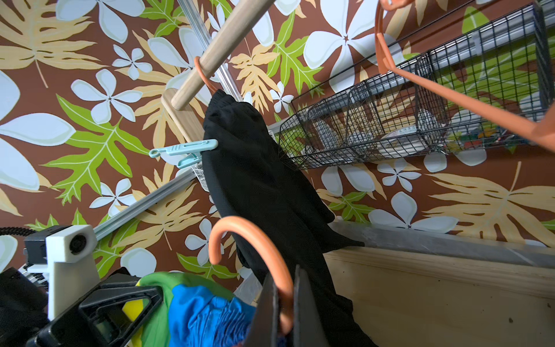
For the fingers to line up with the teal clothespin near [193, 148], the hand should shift 10.1 centimetres to the left.
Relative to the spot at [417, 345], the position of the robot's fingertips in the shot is higher.
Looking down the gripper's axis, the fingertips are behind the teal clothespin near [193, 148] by 14.8 centimetres.
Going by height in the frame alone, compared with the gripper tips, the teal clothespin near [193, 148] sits higher.
